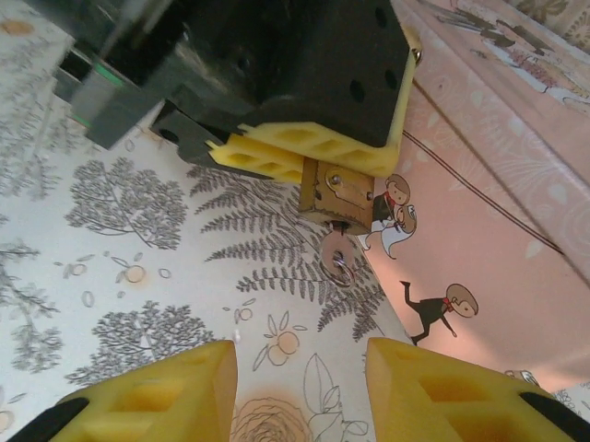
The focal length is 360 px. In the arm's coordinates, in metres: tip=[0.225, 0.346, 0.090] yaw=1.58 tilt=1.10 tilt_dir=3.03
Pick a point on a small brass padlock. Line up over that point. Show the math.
Small brass padlock: pixel (336, 195)
Spot straight below the gripper: (262, 411)
Offset right in the picture ≈ 0.010 m
Offset up in the picture ≈ 0.047 m
Picture right, in the arm's axes = (cos(yaw), sin(yaw)) = (cos(1.58), sin(1.58)) = (-0.009, 1.000)
Picture up, in the arm's axes = (-sin(yaw), cos(yaw)) = (-1.000, -0.009)
Move = offset right × picture right + offset up × picture up = 0.010 × (-0.009, 1.000) + 0.047 × (-1.000, -0.009) = (-0.047, 0.010) m
Goal = tip + move = (0.225, 0.346) + (-0.047, 0.010) = (0.178, 0.356) m
Length of the move = √((-0.047)² + 0.010²) = 0.048 m
Lined up to begin with (within 0.02 m)? 0.048 ≥ 0.02, so no
